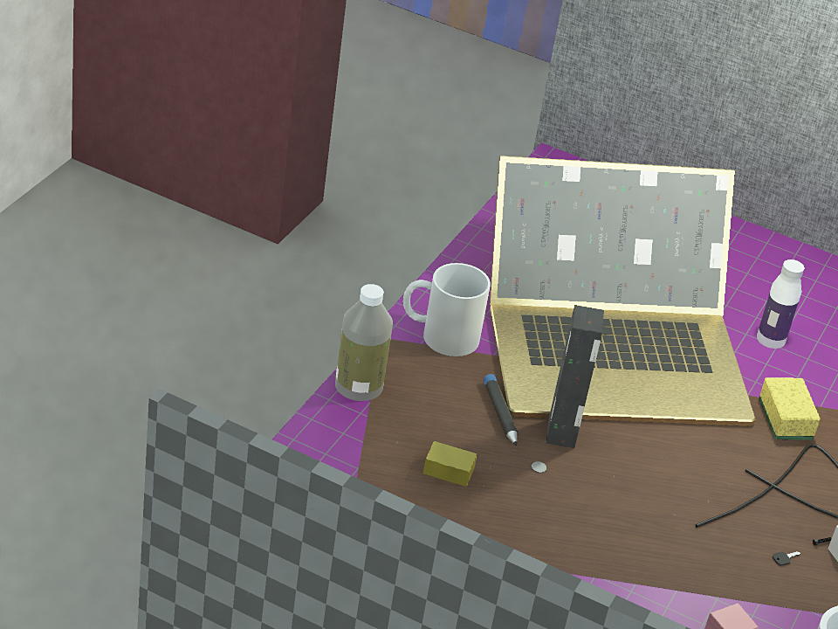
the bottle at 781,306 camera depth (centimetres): 272
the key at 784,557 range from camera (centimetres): 242
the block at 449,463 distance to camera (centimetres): 244
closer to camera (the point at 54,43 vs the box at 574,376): box at 574,376
